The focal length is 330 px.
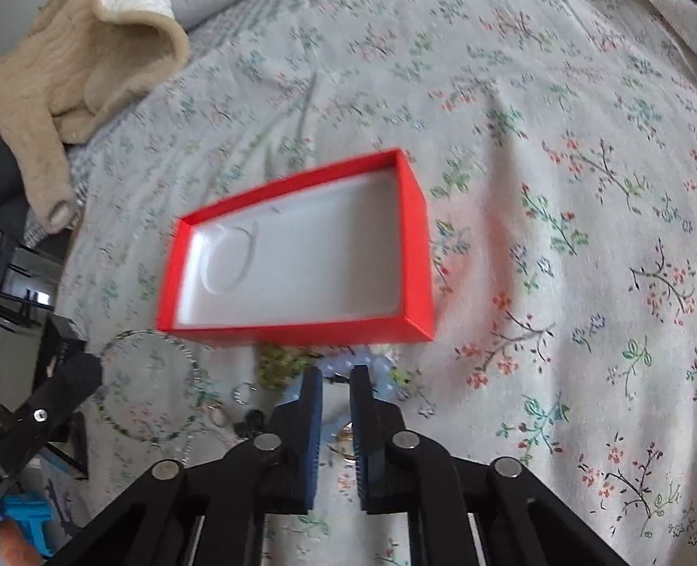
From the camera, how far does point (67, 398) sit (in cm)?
9.6

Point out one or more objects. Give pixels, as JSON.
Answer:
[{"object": "beige fleece garment", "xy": [75, 62]}, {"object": "pale blue bead bracelet", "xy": [378, 366]}, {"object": "green bead bracelet", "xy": [279, 363]}]

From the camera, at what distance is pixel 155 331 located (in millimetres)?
286

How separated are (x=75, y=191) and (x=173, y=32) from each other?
523 millimetres

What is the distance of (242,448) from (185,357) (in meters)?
0.225

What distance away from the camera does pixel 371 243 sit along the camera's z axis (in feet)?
0.573

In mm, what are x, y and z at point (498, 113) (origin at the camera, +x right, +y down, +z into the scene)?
(114, -128, 208)

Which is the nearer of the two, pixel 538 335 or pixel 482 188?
pixel 538 335

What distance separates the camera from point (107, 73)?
56.2cm

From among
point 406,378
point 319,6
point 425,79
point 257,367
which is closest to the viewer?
point 406,378

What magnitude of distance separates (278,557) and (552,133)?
35.2cm

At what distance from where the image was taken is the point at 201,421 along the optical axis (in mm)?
238

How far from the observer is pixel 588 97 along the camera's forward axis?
0.592 ft

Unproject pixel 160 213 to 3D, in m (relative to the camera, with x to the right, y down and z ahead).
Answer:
(-0.226, -0.085, 0.349)

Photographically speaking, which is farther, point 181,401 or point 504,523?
point 181,401

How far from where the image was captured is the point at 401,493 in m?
0.066

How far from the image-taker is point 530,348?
16.0cm

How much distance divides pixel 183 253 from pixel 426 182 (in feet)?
0.623
